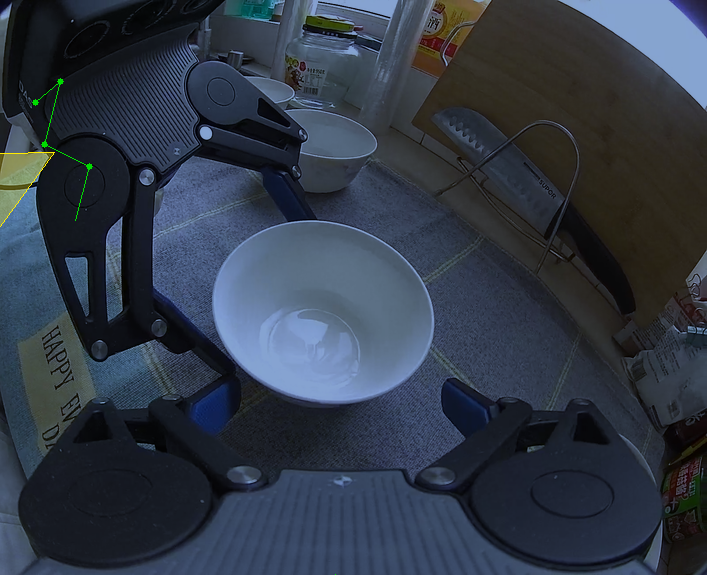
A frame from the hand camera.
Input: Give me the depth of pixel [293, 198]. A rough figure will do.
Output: The camera is 18 centimeters from pixel [293, 198].
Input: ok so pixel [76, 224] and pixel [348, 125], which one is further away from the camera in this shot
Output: Pixel [348, 125] is farther.
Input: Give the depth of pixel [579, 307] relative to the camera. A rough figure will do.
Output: Somewhere near 31 centimeters.
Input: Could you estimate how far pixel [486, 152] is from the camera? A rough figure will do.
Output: Depth: 30 centimeters.
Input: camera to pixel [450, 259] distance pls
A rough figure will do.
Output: 29 centimeters from the camera.
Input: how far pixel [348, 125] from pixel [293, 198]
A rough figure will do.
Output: Somewhere around 19 centimeters.
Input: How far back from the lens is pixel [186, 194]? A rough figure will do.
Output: Approximately 26 centimeters.
